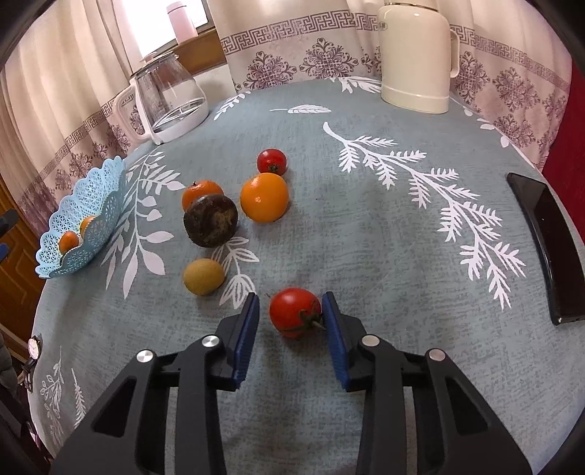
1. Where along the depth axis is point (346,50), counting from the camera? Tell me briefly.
Somewhere near 37.8 cm.
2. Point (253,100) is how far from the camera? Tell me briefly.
Roughly 40.4 cm from the viewpoint.
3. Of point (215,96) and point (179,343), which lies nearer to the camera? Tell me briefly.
That's point (179,343).
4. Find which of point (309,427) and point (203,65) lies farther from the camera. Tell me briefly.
Point (203,65) is deeper.
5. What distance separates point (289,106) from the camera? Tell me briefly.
Around 33.3 cm.
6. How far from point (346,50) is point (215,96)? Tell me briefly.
approx 39.4 cm
